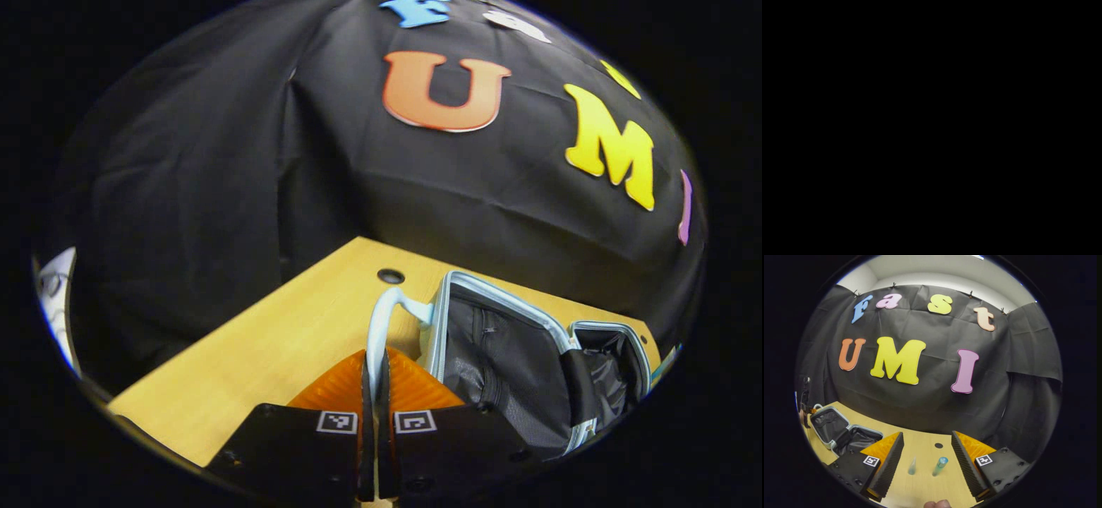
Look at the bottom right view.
Of the taller blue-capped bottle at 941,466 and point 973,428, which sits deeper in the scene?
point 973,428
Give me the direct distance from point 838,332 to the taller blue-capped bottle at 941,466. Measure in m. Number only.
1.352
Report the depth value at point 877,377. Measure in m. Number only.
0.759
Looking at this photo, what's the depth of point 927,339? Measure in m. Number only.
0.733
